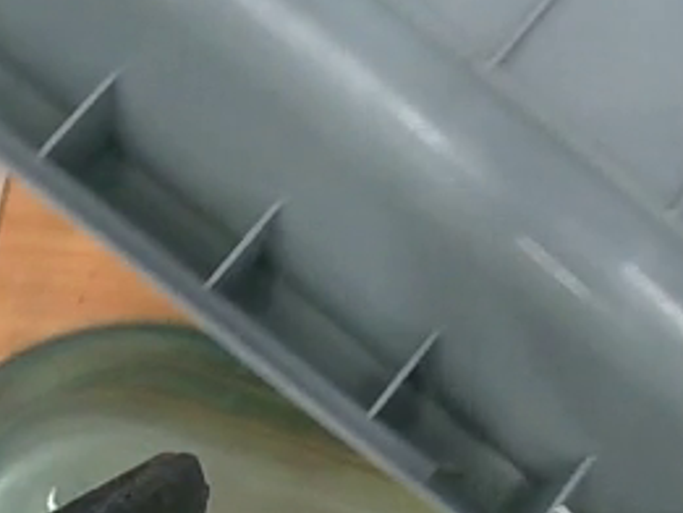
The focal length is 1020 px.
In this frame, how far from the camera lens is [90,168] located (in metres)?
0.291

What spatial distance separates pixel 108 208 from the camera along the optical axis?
0.947 feet

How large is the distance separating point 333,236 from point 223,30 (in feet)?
0.184

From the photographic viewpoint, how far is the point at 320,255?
10.49 inches

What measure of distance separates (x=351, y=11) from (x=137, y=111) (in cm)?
7.5

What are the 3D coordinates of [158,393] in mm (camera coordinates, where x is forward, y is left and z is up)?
(374, 64, -50)

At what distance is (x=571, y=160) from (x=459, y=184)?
0.98 inches

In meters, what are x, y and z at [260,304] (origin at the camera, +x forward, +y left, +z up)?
(0.284, 0.021, -0.014)

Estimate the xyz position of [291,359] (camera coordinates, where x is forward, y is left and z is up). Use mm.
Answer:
(259, 12, -26)

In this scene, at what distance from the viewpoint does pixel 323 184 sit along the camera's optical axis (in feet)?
0.804

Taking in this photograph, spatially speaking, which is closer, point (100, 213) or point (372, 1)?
point (372, 1)

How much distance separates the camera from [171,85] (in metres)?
0.255

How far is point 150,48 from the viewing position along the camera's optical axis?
25.0 centimetres

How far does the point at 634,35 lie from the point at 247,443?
0.222m

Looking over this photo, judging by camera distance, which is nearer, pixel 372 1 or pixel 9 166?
pixel 372 1

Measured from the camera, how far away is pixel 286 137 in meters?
0.242

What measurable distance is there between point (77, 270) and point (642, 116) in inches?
9.64

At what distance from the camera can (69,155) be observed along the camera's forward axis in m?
0.279

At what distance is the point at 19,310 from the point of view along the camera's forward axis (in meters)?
0.398

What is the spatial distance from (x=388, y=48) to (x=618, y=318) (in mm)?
76
